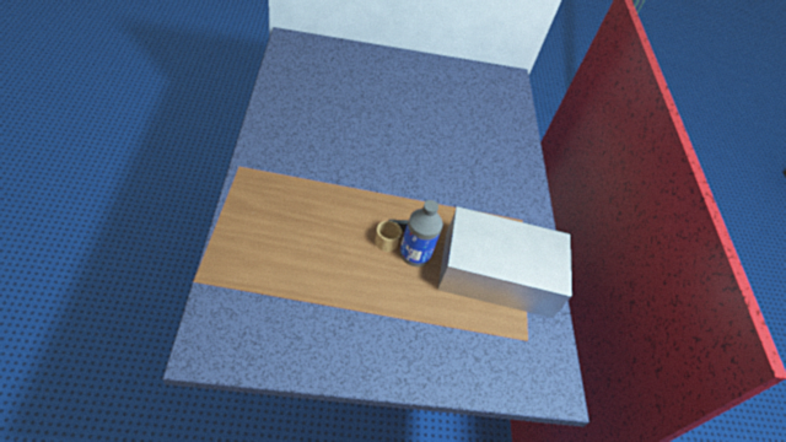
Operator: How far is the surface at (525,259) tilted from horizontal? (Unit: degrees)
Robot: 0 degrees.
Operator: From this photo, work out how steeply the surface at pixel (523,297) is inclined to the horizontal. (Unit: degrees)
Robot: 90 degrees.
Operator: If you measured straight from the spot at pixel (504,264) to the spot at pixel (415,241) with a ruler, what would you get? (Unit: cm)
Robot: 18.8 centimetres.
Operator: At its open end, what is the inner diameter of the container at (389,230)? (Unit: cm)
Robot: 4.8 centimetres.
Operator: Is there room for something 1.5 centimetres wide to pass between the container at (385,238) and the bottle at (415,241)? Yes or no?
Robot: No.
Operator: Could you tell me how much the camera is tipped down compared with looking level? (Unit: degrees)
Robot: 51 degrees.
